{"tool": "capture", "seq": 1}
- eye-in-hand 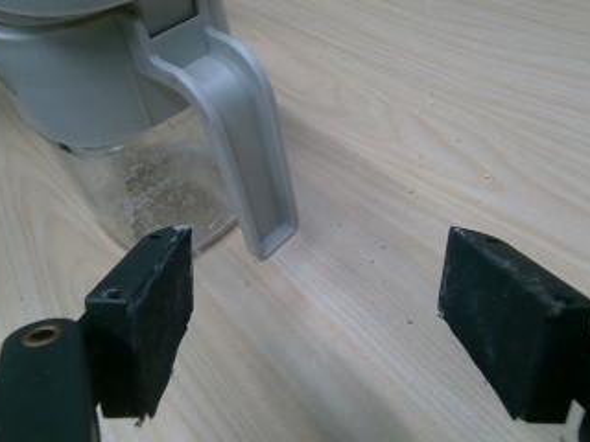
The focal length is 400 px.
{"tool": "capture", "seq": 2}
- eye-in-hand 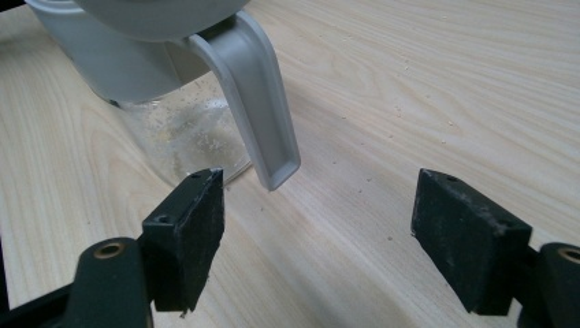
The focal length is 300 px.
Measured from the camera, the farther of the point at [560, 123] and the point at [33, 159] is the point at [33, 159].
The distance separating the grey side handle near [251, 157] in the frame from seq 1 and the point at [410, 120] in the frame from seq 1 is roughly 0.14 metres.
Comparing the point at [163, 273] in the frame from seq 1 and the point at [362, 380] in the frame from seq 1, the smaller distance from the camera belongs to the point at [163, 273] in the frame from seq 1.
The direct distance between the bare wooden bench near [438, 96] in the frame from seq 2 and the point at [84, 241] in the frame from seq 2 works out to 0.23 metres.
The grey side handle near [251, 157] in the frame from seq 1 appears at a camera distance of 0.12 metres.
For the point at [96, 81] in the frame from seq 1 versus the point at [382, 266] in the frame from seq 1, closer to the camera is the point at [96, 81] in the frame from seq 1.
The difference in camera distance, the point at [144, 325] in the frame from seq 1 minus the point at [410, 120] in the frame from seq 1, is -0.16 metres.
